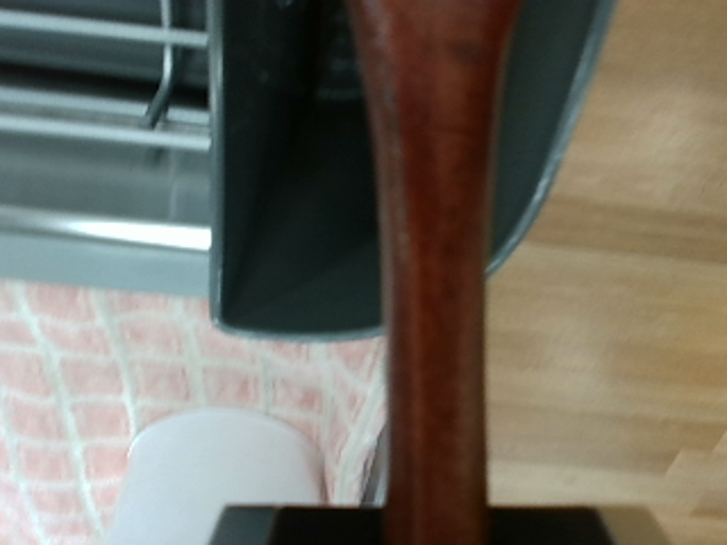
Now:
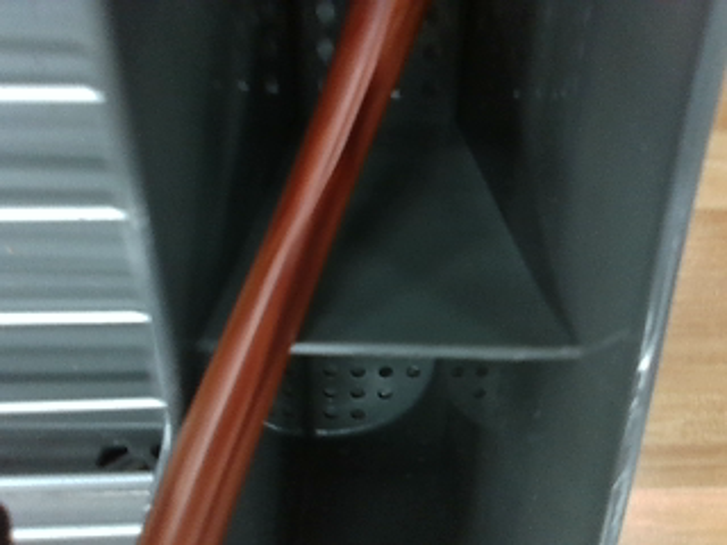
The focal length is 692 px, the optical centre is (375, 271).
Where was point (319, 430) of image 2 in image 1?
[321, 90]
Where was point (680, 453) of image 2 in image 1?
[665, 221]
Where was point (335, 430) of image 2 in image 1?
[339, 90]
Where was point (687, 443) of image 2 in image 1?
[674, 212]
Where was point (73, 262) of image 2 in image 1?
out of view
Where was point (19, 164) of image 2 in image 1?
out of view
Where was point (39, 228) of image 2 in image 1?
out of view
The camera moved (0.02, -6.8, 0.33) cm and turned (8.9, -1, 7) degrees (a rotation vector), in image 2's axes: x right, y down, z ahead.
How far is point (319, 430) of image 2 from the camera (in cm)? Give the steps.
In image 1: (321, 90)
Lens distortion: small
Without the rotation = (321, 90) rotated by (-8.9, 1, -7) degrees = (320, 208)
Disparity in y = 208 − 430 = -222 px
Pixels from centre = 208 − 271 = -63 px
Depth = (focal length × move down − pixels from centre × move ahead) / disparity = (692 × (-6.8) − (-63) × 0.33) / (-222) = (-4705.6 − (-20.79)) / (-222) = -4684.81 / (-222) = 21.1 cm
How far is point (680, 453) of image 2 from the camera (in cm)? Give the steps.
In image 1: (665, 221)
Lens distortion: small
Without the rotation = (665, 221) rotated by (-8.9, 1, -7) degrees = (677, 293)
Disparity in y = 293 − 453 = -160 px
Pixels from centre = 293 − 271 = 22 px
Depth = (focal length × move down − pixels from centre × move ahead) / disparity = (692 × (-6.8) − 22 × 0.33) / (-160) = (-4705.6 − 7.26) / (-160) = -4712.86 / (-160) = 29.5 cm
